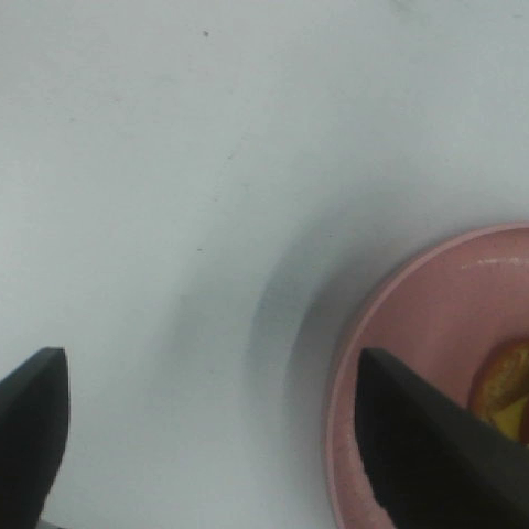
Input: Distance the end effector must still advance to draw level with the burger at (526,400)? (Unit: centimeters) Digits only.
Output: 9.2
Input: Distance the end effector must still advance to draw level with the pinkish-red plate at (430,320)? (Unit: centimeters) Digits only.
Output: 13.6
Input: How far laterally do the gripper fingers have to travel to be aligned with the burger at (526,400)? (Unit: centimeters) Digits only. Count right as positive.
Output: 13.3
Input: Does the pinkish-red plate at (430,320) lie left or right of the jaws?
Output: right
